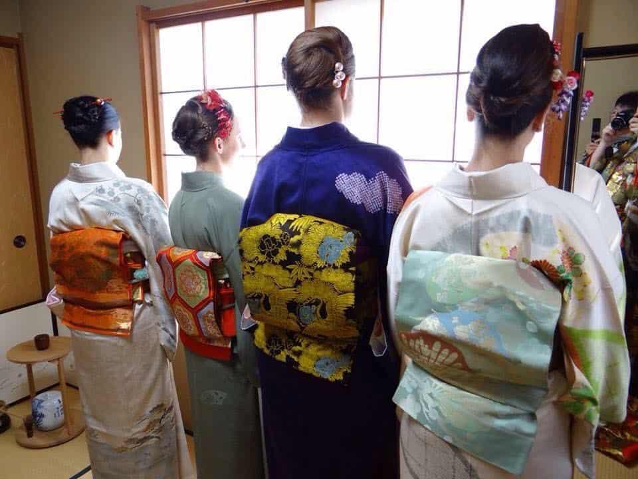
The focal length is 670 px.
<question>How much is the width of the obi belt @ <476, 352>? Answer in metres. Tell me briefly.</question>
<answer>Around 0.28 m, I'd say.</answer>
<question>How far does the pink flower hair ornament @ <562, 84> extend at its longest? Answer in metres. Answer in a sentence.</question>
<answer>I'd put the pink flower hair ornament @ <562, 84> at 0.14 m.</answer>
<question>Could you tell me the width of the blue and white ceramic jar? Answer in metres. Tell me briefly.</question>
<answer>0.16 m or so.</answer>
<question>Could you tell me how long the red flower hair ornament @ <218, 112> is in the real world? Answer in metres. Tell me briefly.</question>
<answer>around 0.14 m</answer>
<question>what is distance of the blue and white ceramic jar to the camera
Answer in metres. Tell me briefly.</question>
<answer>Roughly 2.73 m.</answer>
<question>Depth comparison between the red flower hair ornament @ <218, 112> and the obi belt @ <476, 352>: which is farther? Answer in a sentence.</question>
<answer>The red flower hair ornament is farther.</answer>
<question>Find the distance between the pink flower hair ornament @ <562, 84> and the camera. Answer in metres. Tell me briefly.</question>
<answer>Depth: 1.26 m.</answer>
